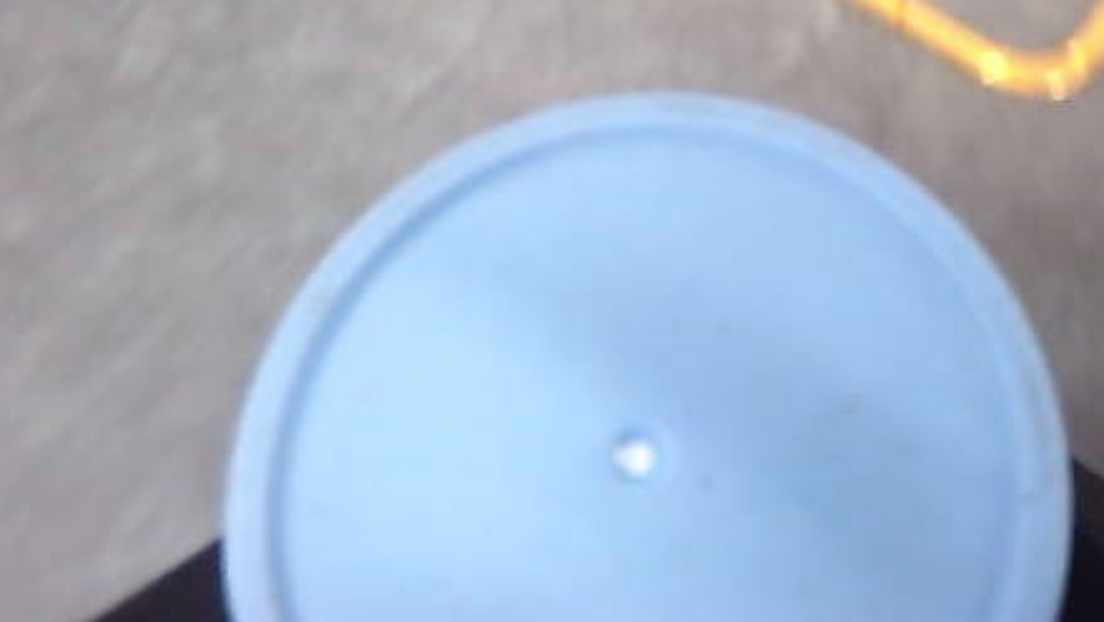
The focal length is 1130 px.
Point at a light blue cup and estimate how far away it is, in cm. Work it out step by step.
Location: (648, 500)
Edges: (237, 455), (1065, 455)
Apparent size = 1065 - 237 = 828 px
Real size ~ 5.9 cm
Distance from the camera = focal length * real size / apparent size = 1130 * 5.9 / 828 = 8.1 cm
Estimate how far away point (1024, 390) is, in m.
0.082
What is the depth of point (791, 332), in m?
0.085
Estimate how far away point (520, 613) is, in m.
0.076
